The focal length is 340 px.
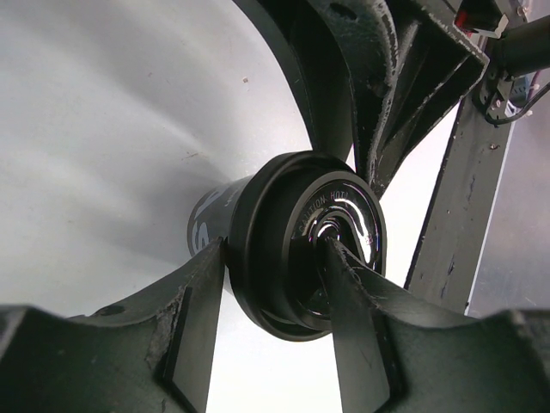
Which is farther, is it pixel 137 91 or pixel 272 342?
pixel 272 342

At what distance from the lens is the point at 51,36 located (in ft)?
0.590

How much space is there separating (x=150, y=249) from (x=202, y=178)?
57 mm

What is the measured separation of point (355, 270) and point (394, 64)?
0.222 feet

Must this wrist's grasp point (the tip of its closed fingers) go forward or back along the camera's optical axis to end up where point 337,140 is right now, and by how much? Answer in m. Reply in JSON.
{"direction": "forward", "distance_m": 0.026}

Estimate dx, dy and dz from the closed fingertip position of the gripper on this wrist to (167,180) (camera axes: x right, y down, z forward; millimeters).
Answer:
(-69, -36, 66)

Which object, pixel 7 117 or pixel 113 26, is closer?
pixel 7 117

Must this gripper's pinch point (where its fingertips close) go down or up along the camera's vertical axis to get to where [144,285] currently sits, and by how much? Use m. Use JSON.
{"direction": "down", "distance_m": 0.029}

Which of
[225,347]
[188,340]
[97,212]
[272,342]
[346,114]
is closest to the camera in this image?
[188,340]

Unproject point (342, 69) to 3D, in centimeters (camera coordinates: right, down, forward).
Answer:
(2.9, -6.3, 15.1)

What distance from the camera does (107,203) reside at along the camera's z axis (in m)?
0.196

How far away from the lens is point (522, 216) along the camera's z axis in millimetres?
515

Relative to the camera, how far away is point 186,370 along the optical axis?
0.282 feet

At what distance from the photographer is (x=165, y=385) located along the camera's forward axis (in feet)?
0.232

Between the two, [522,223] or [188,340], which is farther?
[522,223]

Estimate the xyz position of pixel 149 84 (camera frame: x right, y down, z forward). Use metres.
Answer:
(-0.081, -0.078, 0.209)

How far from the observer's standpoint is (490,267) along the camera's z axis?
449 millimetres

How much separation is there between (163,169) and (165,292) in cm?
14.0

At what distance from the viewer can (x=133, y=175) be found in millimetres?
204

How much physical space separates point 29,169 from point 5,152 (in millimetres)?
13

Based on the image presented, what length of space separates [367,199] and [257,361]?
0.528ft

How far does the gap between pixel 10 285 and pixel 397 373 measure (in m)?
0.193

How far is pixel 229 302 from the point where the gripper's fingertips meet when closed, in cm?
10.7

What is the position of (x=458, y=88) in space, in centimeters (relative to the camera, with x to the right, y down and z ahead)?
(7.7, -5.2, 14.2)

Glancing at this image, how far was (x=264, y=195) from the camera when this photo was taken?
0.135 meters

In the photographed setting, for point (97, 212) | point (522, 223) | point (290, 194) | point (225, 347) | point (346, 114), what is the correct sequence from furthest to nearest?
point (522, 223), point (225, 347), point (97, 212), point (346, 114), point (290, 194)

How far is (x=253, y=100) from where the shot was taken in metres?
0.250
